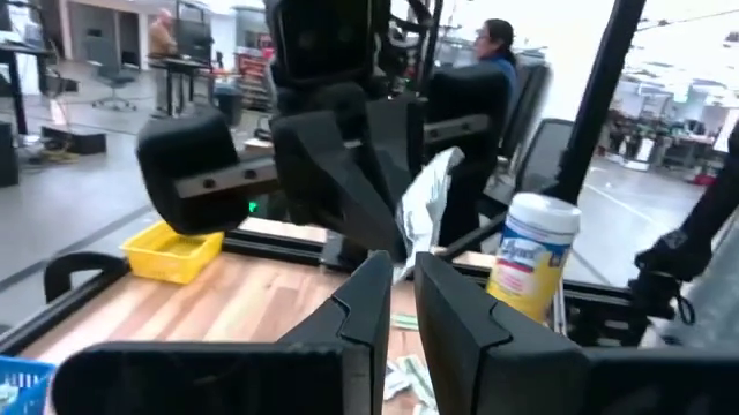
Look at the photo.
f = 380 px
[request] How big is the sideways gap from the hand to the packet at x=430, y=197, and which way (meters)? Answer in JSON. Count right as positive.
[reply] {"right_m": 0.011}
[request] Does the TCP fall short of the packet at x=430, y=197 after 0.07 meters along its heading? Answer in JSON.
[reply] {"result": false}
